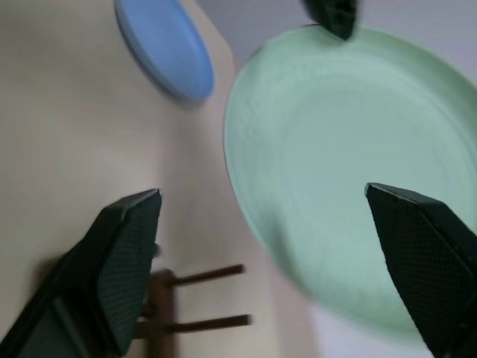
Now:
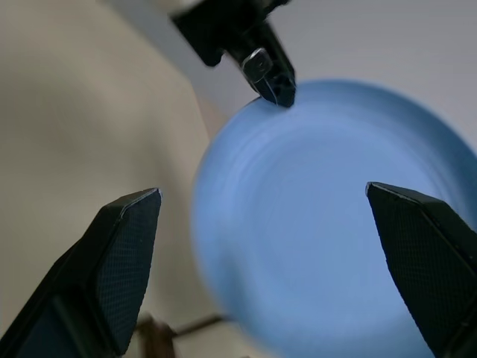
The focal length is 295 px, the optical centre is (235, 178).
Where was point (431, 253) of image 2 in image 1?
on the gripper
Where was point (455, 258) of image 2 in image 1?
on the gripper
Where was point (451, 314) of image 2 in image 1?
on the gripper
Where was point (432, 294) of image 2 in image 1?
on the gripper
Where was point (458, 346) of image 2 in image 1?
on the gripper
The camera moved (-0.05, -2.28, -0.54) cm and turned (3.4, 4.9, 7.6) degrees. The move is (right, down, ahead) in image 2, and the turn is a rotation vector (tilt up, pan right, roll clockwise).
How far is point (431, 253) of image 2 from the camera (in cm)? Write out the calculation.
In image 1: it moves with the camera, so can't triangulate
Depth ≈ 6.9 cm
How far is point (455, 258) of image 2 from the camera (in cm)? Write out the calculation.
In image 1: it moves with the camera, so can't triangulate
Depth ≈ 6.1 cm
